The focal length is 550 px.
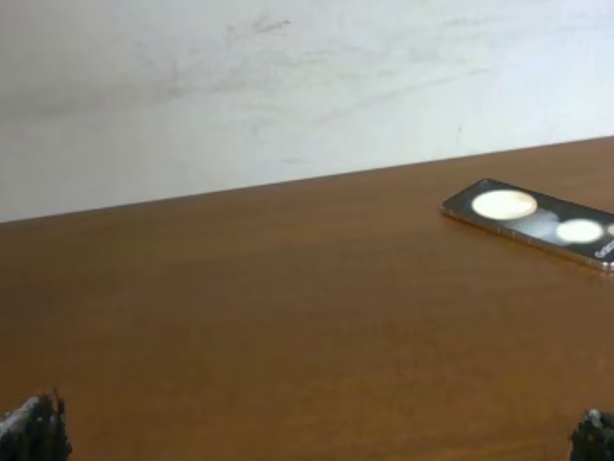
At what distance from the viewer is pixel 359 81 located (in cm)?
57.5

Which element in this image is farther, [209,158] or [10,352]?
[209,158]

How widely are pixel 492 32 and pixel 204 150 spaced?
12.92 inches

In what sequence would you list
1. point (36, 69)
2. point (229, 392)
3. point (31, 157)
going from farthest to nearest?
1. point (31, 157)
2. point (36, 69)
3. point (229, 392)

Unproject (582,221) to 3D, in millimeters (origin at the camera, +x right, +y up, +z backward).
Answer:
(228, 8, -441)

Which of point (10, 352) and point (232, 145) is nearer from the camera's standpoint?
point (10, 352)

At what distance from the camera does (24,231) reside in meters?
0.637

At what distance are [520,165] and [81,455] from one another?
0.473 meters

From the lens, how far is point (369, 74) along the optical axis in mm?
571

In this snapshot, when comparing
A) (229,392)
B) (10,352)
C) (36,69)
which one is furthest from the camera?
(36,69)

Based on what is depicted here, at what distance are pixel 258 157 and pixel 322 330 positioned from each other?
0.284 meters

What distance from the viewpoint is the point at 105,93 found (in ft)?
1.937

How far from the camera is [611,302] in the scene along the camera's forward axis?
14.17 inches

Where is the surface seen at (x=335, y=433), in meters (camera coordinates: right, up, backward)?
(0.016, -0.115, -0.307)

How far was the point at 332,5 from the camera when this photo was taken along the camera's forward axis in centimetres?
53.9

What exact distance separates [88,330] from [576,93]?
530 mm

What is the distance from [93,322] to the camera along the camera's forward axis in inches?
17.71

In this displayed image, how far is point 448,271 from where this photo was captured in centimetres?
42.5

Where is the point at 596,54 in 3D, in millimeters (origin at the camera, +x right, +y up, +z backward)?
(298, 181, -551)

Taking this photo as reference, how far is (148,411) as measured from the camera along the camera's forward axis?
0.349 m

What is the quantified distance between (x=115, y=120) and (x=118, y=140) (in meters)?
0.023

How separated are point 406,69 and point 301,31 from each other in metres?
0.114

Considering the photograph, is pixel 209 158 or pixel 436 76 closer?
pixel 436 76
